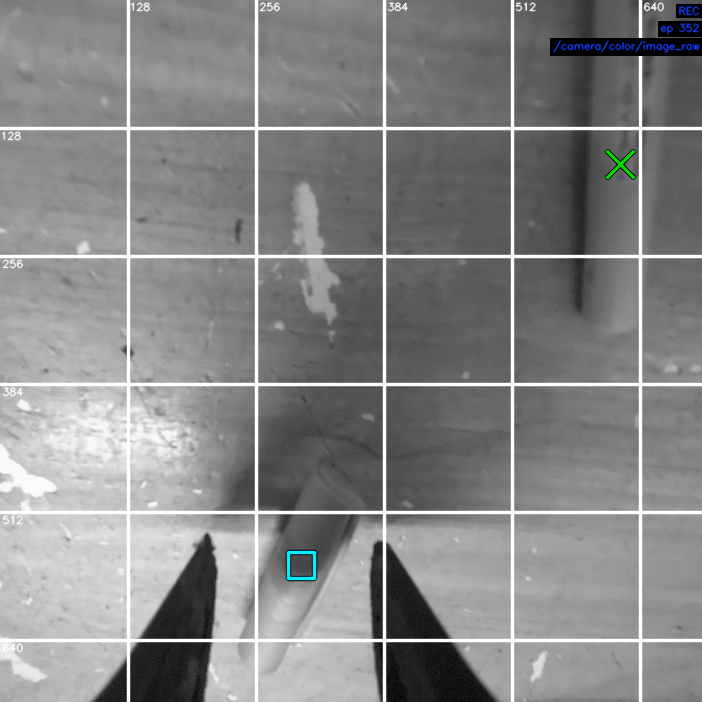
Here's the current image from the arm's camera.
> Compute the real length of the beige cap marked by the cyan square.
56 millimetres
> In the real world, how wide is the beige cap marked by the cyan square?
16 millimetres
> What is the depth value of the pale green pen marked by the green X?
74 millimetres
